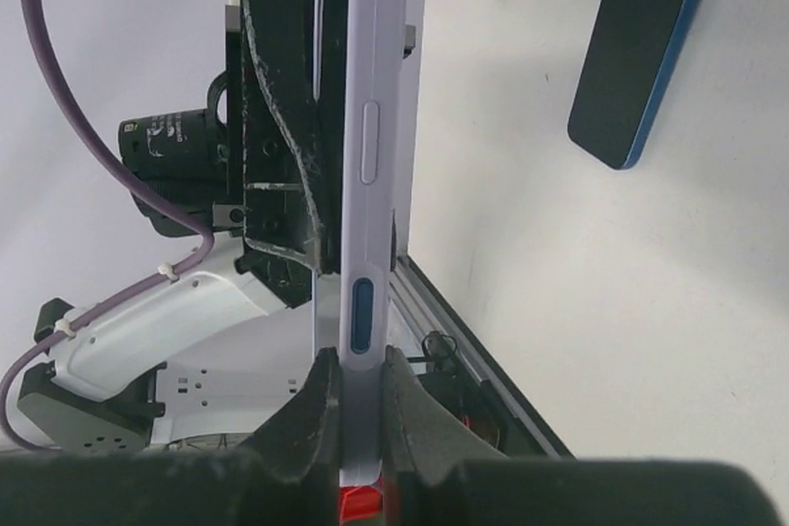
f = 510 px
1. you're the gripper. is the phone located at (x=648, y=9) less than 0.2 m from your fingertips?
no
